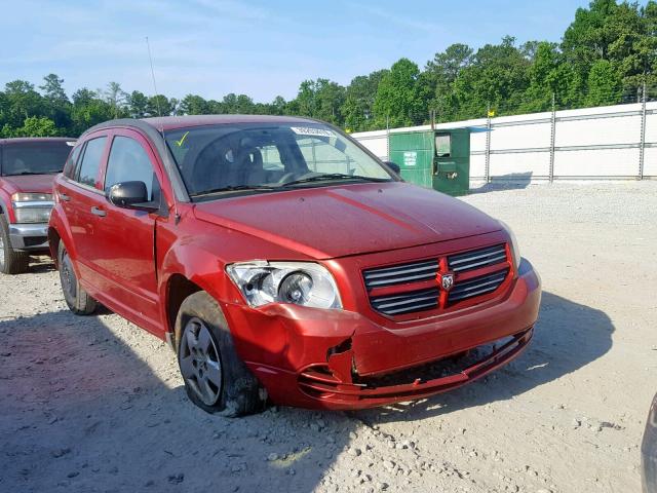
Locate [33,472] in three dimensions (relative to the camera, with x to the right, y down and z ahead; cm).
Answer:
(-151, 116, 312)

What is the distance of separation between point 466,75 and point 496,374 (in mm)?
63091

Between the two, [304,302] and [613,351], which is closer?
[304,302]

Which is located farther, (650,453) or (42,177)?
(42,177)

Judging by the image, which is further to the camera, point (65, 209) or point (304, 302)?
point (65, 209)

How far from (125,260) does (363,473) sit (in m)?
2.47

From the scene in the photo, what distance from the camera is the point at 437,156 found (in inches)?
788

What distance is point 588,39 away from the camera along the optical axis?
2313 inches

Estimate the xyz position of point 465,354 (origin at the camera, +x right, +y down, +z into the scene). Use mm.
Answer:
(794, 628, 3537)

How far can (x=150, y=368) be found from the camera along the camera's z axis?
4512 millimetres

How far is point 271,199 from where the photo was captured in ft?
12.6

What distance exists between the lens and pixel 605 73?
48156mm

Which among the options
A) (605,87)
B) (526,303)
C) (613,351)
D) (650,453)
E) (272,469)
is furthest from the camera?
(605,87)

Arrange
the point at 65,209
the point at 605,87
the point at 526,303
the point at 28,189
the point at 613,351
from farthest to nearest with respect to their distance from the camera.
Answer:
the point at 605,87 > the point at 28,189 > the point at 65,209 > the point at 613,351 > the point at 526,303

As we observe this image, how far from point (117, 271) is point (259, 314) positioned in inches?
79.0

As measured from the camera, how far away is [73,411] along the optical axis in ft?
12.6

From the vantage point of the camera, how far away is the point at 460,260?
3.36 m

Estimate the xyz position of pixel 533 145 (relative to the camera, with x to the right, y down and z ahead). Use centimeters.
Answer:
(821, -406, 2448)

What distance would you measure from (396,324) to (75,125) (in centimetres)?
8139

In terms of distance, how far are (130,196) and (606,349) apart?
3533mm

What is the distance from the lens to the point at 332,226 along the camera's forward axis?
3.37 metres

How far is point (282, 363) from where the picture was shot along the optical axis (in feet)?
10.1

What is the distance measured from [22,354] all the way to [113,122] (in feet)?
6.77
